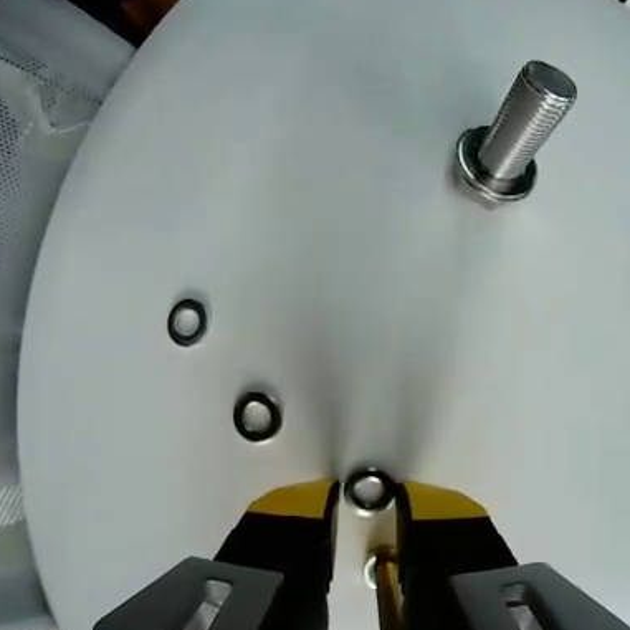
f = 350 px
> How wide does the hand have to open to take the small washer @ x=257, y=414 (cm)?
1.8 cm
> Guess how far the small washer @ x=257, y=414 is from the lens. In cm, please.
12.3 cm
> What depth does the camera see the large threaded bolt @ x=495, y=157 at (cm)?
11.0 cm
